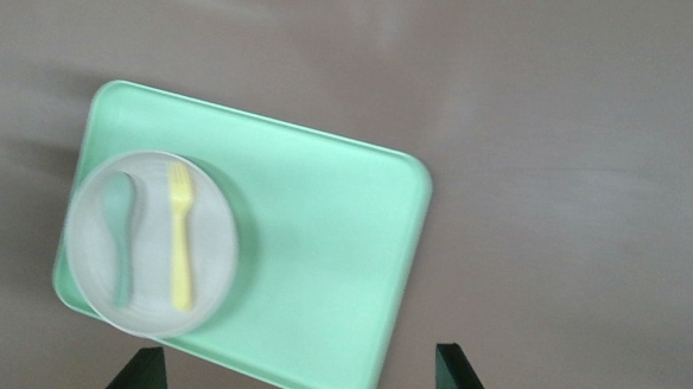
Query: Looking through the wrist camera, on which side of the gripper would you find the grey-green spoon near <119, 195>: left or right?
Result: left
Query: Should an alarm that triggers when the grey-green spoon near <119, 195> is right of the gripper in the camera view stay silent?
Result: yes
